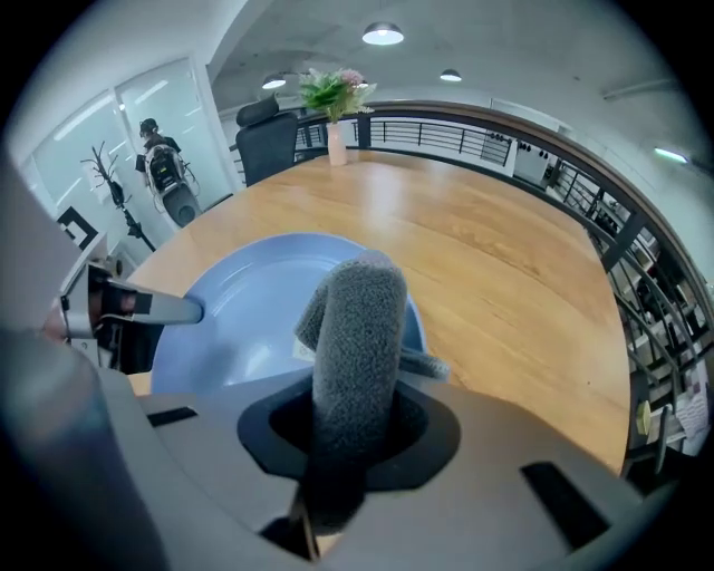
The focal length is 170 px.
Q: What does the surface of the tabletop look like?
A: It has a light brown wood grain with streaks running along it.
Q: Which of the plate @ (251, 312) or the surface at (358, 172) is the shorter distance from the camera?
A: The nearer one is the plate @ (251, 312).
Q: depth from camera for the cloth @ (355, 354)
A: The cloth @ (355, 354) sits about 0.063 metres away.
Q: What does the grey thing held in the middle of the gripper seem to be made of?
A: Soft, fuzzy fabric
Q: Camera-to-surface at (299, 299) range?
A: I'd say 0.169 metres.
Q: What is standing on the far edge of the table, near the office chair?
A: A pink vase of flowers
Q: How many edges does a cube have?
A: A cube has twelve edges.
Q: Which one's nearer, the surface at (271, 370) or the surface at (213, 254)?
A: the surface at (271, 370)
